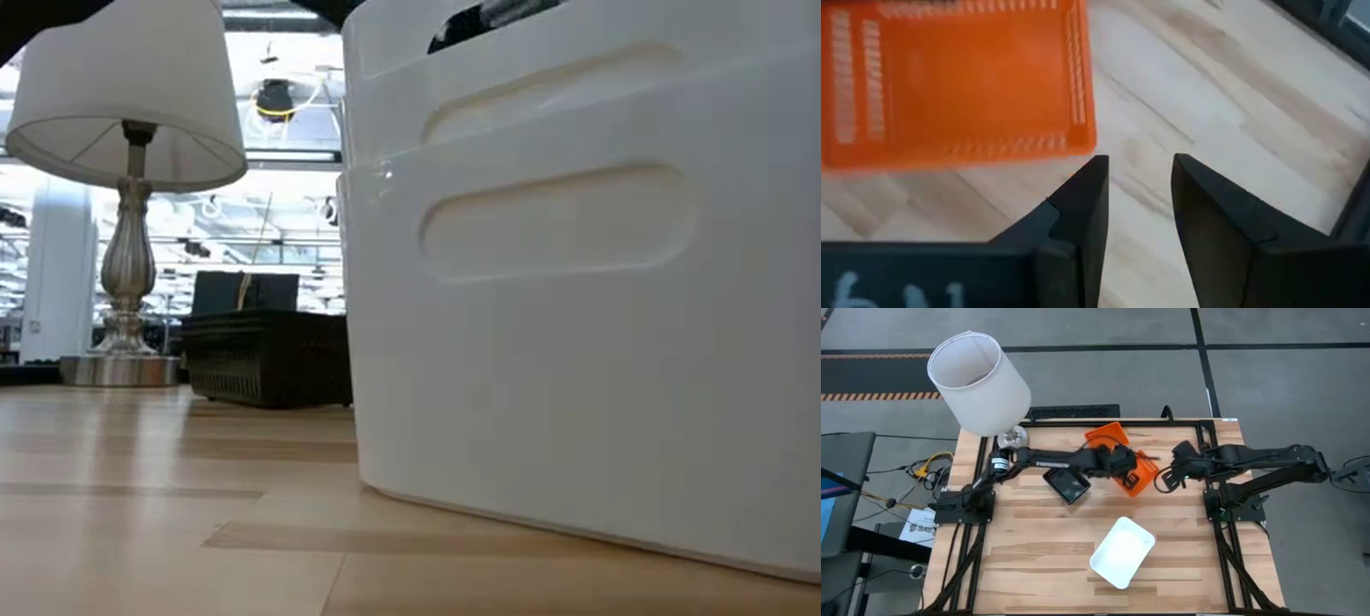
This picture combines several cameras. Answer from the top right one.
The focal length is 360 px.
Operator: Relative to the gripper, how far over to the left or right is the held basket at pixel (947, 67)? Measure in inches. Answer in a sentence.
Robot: The lateral move that lines the hand up with the held basket at pixel (947, 67) is 5.9 in to the left.
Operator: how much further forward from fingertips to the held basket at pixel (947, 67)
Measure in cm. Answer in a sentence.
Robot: Along where the gripper points, the separation between its tips and the held basket at pixel (947, 67) is 20.7 cm.
